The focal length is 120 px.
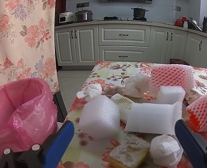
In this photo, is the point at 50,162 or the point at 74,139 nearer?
the point at 50,162

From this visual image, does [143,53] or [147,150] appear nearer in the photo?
[147,150]

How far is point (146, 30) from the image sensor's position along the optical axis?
59.66 inches

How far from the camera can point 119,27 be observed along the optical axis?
1579 millimetres

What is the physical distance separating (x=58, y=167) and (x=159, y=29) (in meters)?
1.813

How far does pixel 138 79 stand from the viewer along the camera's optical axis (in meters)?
0.305

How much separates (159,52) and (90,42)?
1037 millimetres

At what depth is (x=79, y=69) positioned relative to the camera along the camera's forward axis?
203.7cm

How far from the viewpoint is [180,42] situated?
1.474 metres

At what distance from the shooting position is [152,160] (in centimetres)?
17.2

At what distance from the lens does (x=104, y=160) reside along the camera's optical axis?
0.186 meters

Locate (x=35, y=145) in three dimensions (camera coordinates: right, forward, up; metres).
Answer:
(-0.053, 0.072, -0.044)

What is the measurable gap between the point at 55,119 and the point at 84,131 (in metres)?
0.096

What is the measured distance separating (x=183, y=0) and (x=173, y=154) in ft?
8.454

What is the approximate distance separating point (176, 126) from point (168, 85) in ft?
0.555

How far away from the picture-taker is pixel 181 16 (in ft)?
5.495

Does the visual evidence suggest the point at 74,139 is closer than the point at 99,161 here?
No

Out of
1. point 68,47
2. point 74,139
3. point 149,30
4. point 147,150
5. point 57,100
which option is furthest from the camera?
point 68,47

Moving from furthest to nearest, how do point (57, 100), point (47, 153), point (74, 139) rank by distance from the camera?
point (57, 100) > point (74, 139) > point (47, 153)

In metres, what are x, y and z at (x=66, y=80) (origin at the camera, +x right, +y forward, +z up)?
(-0.567, 1.816, 0.064)

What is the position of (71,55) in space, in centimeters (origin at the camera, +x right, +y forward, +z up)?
(-54.0, 193.0, 45.9)

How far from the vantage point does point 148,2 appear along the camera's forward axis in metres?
1.706

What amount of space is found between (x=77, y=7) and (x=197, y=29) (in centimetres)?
211.7
